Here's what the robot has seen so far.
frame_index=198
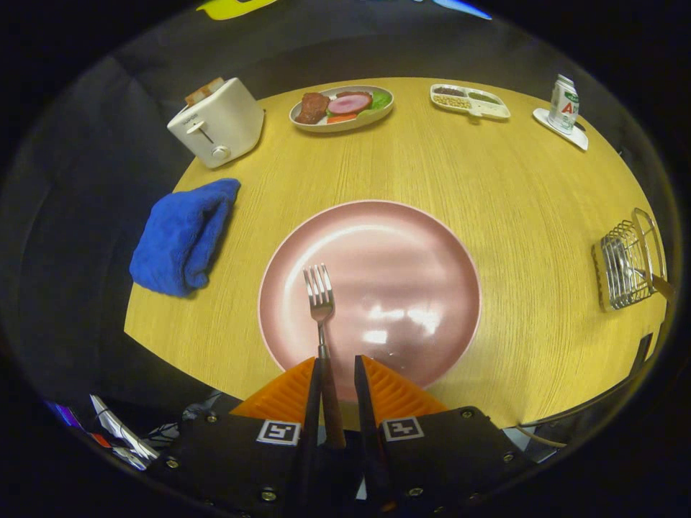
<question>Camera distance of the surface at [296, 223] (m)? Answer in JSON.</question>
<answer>{"value_m": 0.262}</answer>
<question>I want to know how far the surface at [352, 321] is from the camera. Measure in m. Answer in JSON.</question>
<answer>{"value_m": 0.195}</answer>
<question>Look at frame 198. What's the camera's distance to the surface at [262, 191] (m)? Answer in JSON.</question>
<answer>{"value_m": 0.304}</answer>
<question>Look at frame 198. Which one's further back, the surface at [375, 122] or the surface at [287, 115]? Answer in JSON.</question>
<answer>{"value": "surface at [287, 115]"}</answer>
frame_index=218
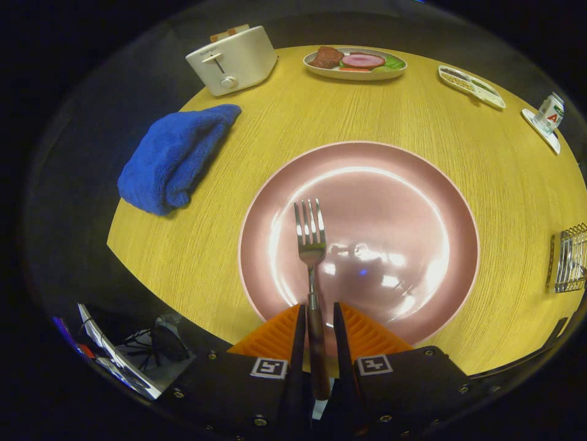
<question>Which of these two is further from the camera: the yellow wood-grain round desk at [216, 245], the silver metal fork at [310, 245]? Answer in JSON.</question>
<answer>{"value": "yellow wood-grain round desk"}</answer>
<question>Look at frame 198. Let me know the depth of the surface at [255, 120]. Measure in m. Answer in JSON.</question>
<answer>{"value_m": 0.340}</answer>
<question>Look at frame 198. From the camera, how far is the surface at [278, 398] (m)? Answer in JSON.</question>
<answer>{"value_m": 0.088}</answer>
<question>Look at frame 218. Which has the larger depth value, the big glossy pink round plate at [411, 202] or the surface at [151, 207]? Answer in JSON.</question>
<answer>{"value": "surface at [151, 207]"}</answer>
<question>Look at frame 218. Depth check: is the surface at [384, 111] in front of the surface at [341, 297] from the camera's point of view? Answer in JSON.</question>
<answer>{"value": false}</answer>
